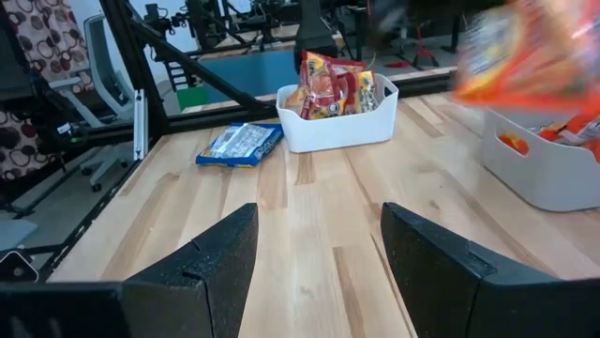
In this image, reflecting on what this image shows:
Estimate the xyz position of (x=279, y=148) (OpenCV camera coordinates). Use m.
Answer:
(-0.032, -0.031, 0.541)

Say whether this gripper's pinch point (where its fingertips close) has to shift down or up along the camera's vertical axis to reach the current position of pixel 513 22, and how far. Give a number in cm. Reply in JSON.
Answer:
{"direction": "up", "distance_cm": 13.1}

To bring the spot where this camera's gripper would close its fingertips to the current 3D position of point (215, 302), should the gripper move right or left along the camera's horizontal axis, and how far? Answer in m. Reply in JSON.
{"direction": "left", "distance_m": 0.028}

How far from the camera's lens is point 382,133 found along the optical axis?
0.494m

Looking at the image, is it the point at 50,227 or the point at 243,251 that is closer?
the point at 243,251

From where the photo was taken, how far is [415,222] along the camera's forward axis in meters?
0.087

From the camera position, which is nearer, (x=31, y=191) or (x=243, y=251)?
(x=243, y=251)

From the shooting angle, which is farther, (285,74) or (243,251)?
(285,74)

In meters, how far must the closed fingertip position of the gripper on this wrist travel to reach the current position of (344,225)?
0.245

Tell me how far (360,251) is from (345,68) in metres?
0.325

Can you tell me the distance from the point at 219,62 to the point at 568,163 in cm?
144.1

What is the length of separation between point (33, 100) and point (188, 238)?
0.519 metres

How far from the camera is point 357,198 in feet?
1.263

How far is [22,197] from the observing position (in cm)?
225.5

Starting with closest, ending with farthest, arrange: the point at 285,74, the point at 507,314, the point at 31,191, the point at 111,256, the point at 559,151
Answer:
the point at 507,314, the point at 559,151, the point at 111,256, the point at 285,74, the point at 31,191

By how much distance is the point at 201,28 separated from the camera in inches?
75.74

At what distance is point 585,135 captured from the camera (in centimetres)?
29.2

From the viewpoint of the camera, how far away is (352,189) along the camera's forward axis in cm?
40.4

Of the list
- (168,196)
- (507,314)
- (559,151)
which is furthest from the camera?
(168,196)

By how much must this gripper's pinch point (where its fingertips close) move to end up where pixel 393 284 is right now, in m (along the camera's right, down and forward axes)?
(0.074, 0.087, 0.161)

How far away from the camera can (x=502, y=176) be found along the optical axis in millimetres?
366

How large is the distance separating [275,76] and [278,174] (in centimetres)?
111.6

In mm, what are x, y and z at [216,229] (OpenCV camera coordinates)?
(-22, 17, 82)

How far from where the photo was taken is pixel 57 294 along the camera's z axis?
0.112 ft

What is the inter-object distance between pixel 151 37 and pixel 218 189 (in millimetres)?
359

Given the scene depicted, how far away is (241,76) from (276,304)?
1.376 metres

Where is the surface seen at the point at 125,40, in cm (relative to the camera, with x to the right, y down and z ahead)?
(-33.1, -24.0, 57.9)
